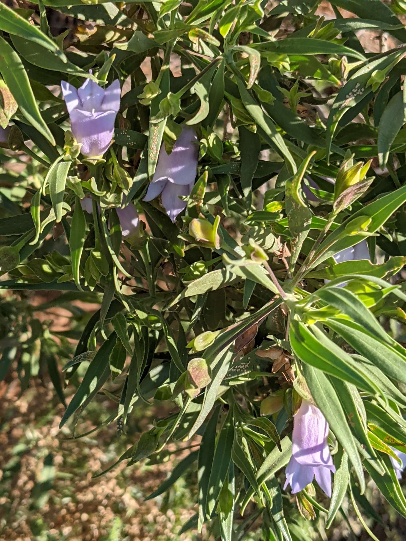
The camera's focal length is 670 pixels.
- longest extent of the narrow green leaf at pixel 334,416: 0.036m
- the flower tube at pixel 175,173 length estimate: 0.026m
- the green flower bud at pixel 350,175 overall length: 0.014m
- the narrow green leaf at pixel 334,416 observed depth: 0.172m
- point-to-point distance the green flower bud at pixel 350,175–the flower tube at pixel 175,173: 0.050m
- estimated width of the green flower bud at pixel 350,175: 0.006m
